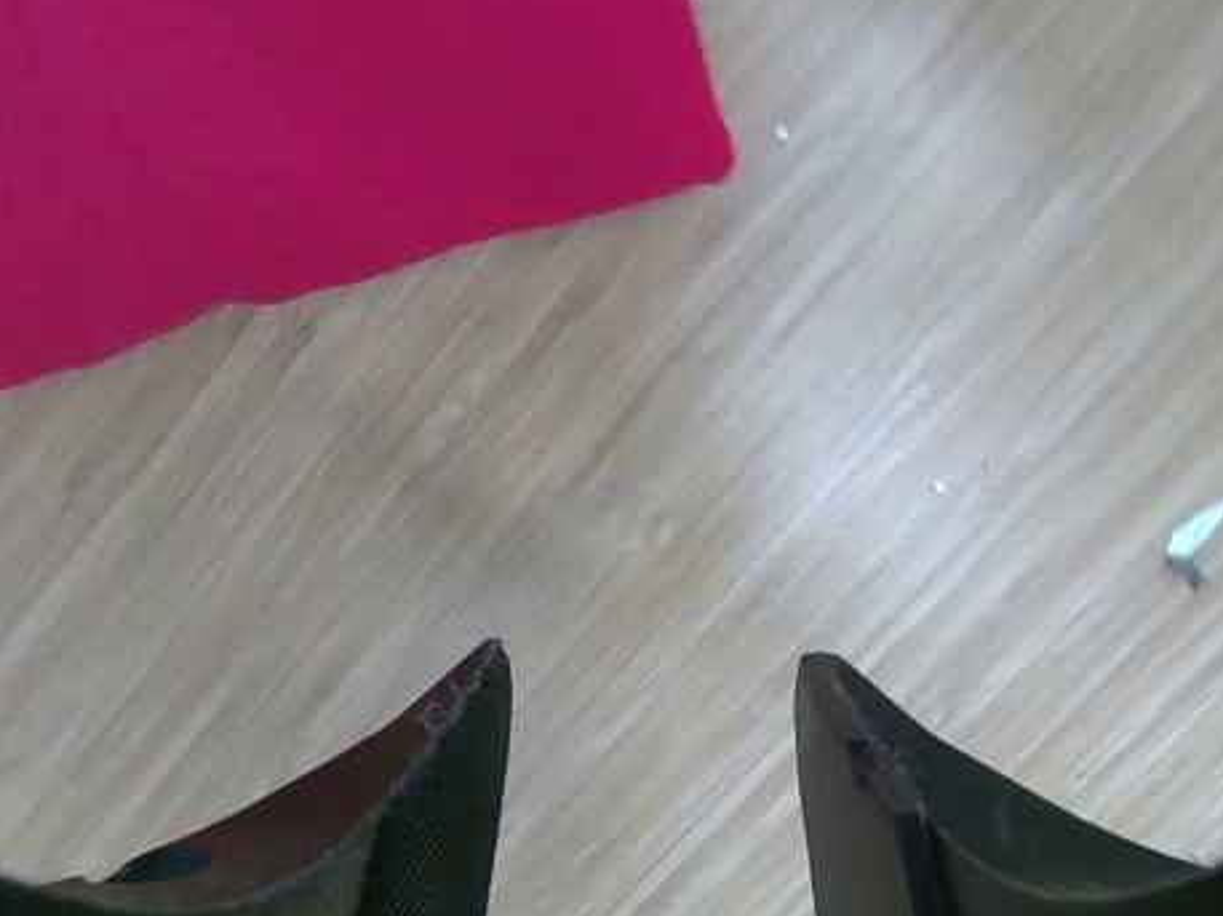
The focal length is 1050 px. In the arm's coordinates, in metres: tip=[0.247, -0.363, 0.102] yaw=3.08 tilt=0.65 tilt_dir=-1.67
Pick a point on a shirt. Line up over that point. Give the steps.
Shirt: pixel (230, 113)
Where the gripper would land: (652, 538)
Error right in the picture ~ -0.077 m
Error up in the picture ~ 0.085 m
Picture right, in the arm's axes = (cos(yaw), sin(yaw)) = (cos(3.08), sin(3.08)) = (-0.998, 0.062)
Picture up, in the arm's axes = (-sin(yaw), cos(yaw)) = (-0.062, -0.998)
Move = error right * picture right + error up * picture up = -0.077 * (-0.998, 0.062) + 0.085 * (-0.062, -0.998) = (0.072, -0.090) m
Goal = tip + move = (0.247, -0.363) + (0.072, -0.090) = (0.319, -0.453) m
Length of the move = sqrt(0.072**2 + (-0.090)**2) = 0.115 m
Lined up before moving (within 0.02 m)? 0.115 >= 0.02, so no
